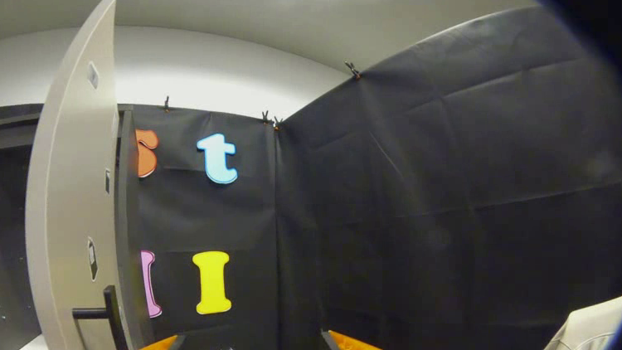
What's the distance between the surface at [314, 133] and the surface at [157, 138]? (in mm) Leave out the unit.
657
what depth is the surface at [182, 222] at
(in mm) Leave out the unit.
926
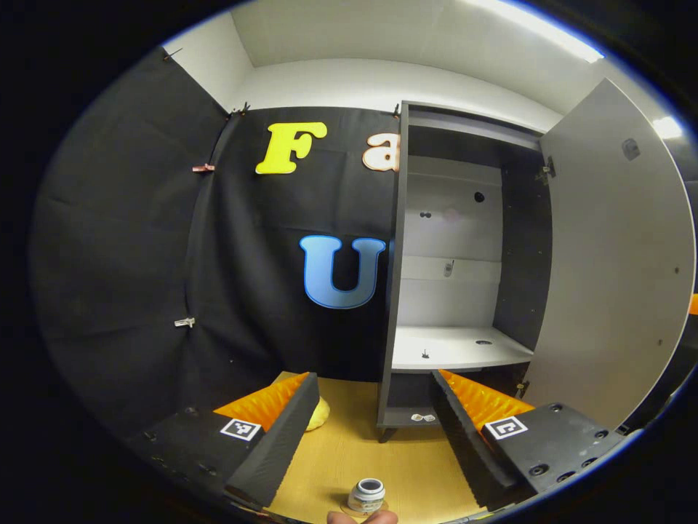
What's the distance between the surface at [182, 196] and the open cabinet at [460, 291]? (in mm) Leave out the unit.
1126
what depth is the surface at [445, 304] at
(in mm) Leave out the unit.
679
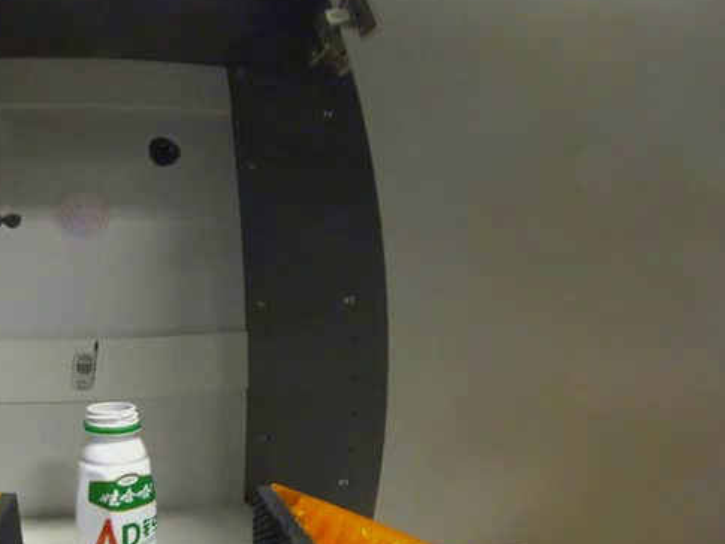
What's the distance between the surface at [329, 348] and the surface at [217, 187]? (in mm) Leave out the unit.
272
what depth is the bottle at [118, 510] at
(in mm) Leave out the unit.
257
